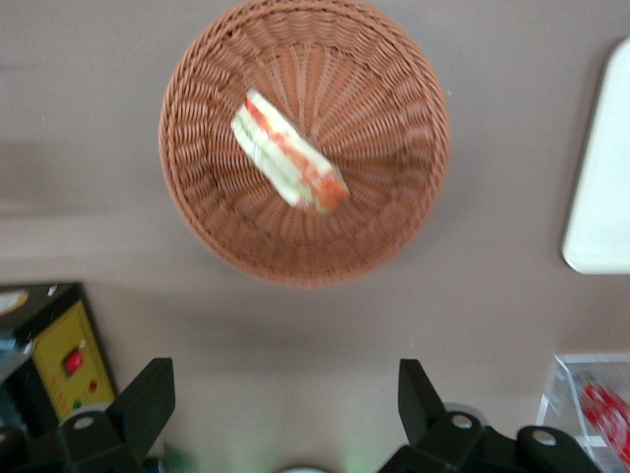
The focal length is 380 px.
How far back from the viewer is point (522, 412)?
574mm

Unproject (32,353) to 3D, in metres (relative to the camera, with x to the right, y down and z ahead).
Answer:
(-0.310, 0.121, 0.413)

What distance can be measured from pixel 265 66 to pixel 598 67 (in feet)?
1.15

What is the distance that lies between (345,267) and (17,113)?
41.2cm

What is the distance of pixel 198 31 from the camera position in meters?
0.40

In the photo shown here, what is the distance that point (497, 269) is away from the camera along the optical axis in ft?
1.60

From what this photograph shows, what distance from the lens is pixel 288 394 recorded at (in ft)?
1.88

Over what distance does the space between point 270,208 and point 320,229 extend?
0.07 metres

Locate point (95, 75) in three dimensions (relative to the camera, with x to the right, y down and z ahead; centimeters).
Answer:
(-24.3, -18.2, 41.5)

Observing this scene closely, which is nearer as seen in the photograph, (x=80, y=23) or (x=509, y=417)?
(x=80, y=23)

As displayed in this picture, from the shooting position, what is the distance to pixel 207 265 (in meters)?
0.50

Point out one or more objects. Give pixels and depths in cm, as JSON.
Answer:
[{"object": "basket", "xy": [393, 207], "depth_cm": 43.6}, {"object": "sandwich", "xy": [290, 154], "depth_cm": 33.9}, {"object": "tray", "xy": [600, 196], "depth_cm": 44.6}]

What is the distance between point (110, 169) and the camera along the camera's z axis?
17.84 inches

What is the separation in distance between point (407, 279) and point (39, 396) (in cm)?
45.0

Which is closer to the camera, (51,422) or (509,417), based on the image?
(51,422)

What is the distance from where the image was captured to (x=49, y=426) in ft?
1.44

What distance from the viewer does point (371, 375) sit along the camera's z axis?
1.820ft

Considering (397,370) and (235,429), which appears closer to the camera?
(397,370)
